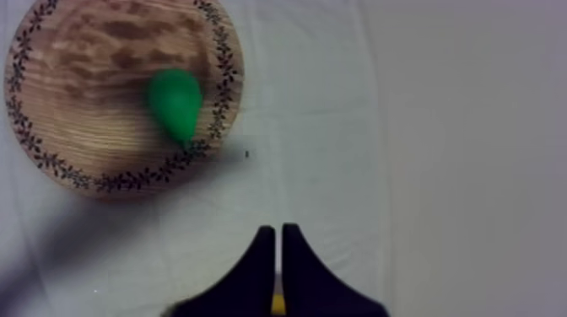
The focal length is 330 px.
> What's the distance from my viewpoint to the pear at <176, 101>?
~322 mm
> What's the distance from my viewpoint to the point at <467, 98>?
~404 mm
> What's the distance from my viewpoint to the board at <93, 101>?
~322 mm
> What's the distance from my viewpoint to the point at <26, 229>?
~283 mm
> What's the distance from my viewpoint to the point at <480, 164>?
~402 mm
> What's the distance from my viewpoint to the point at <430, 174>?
~469 mm
